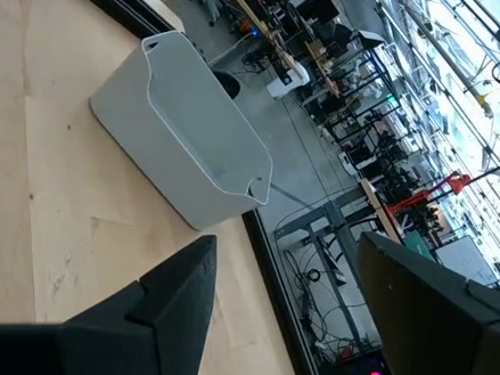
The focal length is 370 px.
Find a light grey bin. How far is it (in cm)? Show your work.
Pixel: (199, 169)
Opposite edges: (126, 58), (247, 210)
Apparent size = sqrt((247 - 126)^2 + (210 - 58)^2) = 194 px
Real size: about 18.2 cm
Distance = focal length * real size / apparent size = 370 * 18.2 / 194 = 34.7 cm
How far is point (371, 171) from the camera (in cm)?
431.3
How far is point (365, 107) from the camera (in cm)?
446.3
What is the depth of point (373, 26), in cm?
449.3
